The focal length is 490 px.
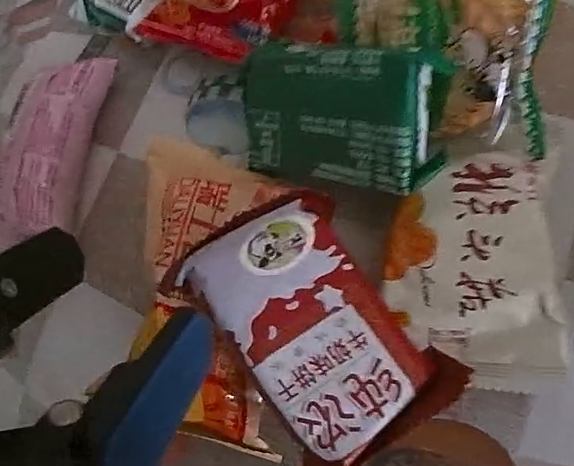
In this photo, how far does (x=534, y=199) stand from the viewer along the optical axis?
13.8 centimetres

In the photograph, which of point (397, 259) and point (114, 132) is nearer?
point (397, 259)

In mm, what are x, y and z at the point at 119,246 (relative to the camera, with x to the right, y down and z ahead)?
(-75, 7, 210)

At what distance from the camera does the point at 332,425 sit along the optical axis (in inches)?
4.63

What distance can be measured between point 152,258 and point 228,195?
0.033m

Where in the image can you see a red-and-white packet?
(318, 330)

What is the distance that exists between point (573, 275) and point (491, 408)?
53 millimetres

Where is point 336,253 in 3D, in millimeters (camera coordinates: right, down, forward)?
(13, 5, 131)

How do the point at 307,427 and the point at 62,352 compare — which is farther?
the point at 62,352

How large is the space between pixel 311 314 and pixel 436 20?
0.098 metres

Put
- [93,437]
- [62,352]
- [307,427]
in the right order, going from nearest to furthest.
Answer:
[93,437]
[307,427]
[62,352]

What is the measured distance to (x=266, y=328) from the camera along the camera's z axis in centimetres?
12.3

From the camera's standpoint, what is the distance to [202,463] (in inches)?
6.63

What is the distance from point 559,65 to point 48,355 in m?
0.258

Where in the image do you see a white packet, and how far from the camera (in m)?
[486,242], 0.141 m

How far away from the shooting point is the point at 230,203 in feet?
0.526

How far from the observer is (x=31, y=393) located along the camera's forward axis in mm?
203

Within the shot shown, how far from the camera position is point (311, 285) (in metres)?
0.128

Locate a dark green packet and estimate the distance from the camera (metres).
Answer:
(334, 115), 0.143 metres

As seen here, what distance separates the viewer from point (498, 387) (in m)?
0.131
